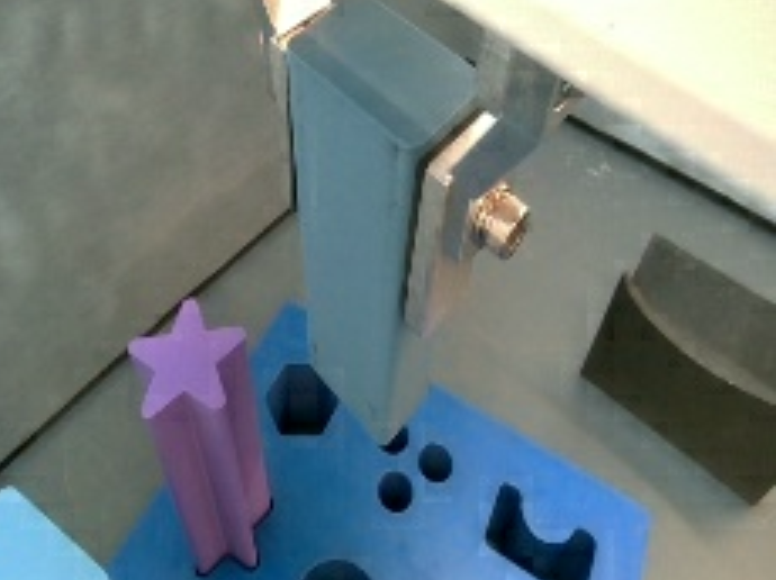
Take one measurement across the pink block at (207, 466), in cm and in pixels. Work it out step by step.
Real size ≈ 10.3 cm
Edge pixels: (181, 309), (222, 555)
Apparent size = √((222 - 181)² + (555 - 309)²) = 249 px
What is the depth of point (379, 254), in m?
0.14
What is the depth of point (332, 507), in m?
0.28
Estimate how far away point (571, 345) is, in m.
0.40
